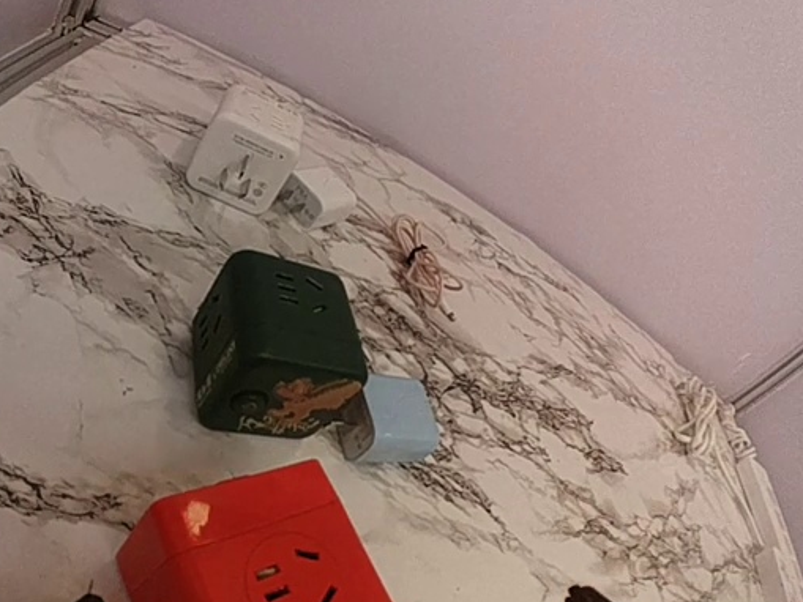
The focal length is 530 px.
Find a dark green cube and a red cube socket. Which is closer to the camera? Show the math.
Dark green cube: at (280, 361), depth ≈ 19.1 cm
Red cube socket: at (251, 579), depth ≈ 13.0 cm
Comparison: 13.0 < 19.1
Closer to the camera: red cube socket
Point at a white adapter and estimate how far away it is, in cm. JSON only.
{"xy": [248, 148], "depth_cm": 29.3}
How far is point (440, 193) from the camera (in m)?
0.544
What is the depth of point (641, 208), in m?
0.588
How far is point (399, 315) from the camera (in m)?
0.354
